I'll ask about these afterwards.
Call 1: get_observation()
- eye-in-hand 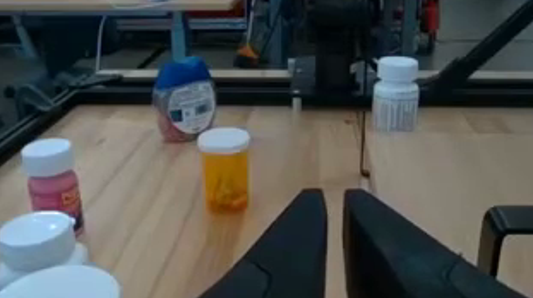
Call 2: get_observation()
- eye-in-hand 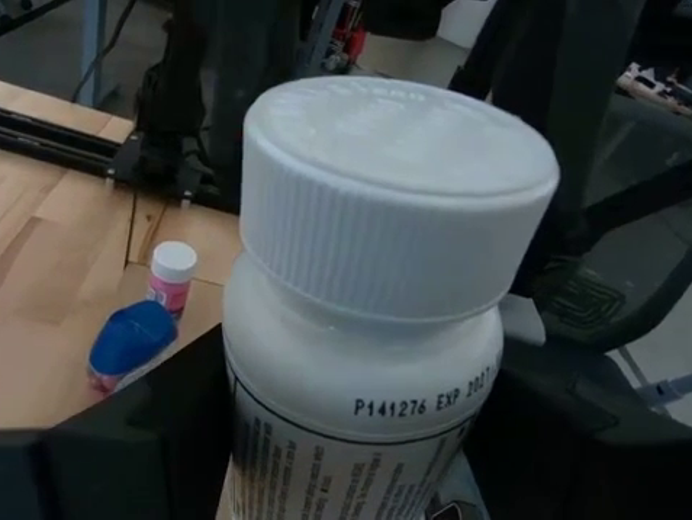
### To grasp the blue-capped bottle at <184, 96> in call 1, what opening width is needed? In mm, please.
69 millimeters

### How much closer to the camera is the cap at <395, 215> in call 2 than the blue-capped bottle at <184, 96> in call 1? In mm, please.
579 millimeters

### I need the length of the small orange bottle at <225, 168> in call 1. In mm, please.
75 millimeters

